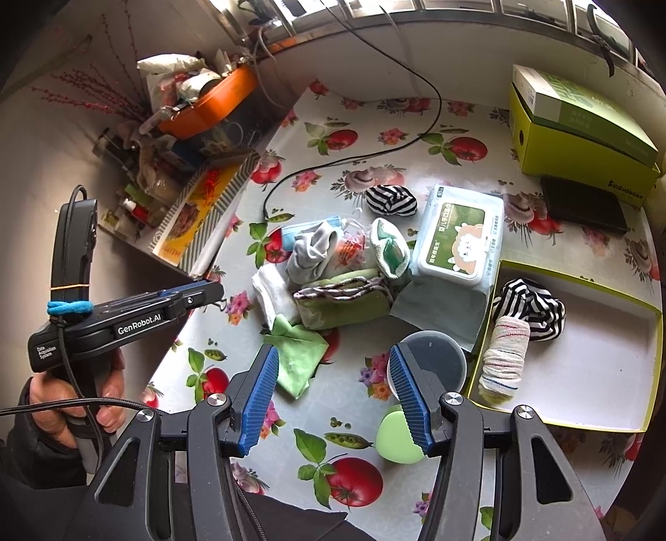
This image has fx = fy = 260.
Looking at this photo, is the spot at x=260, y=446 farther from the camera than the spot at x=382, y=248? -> yes
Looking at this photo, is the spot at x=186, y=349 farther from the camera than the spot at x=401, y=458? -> yes
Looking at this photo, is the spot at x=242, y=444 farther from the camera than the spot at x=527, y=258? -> no
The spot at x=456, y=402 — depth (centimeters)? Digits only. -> 7.4
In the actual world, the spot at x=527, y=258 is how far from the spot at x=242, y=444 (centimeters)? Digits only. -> 33.2
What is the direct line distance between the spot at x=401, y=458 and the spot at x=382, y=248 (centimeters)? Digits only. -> 19.4
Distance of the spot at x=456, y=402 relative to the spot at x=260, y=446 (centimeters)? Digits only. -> 30.7
